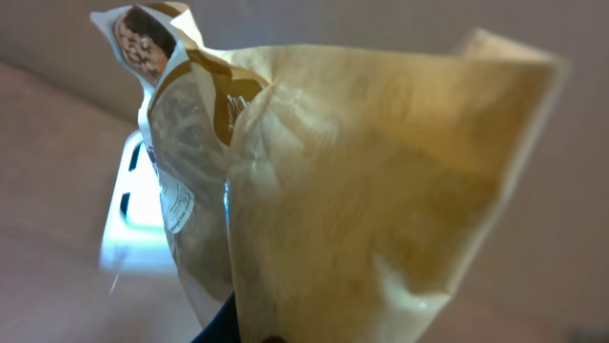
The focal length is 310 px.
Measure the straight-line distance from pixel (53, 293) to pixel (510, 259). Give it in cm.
around 54 centimetres
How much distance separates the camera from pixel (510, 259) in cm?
around 43 centimetres
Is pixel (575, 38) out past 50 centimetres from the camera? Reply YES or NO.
NO
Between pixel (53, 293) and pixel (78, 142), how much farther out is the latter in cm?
around 7 centimetres
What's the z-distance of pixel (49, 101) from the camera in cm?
around 36 centimetres
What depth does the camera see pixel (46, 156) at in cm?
around 33 centimetres
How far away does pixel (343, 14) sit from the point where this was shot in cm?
around 25 centimetres
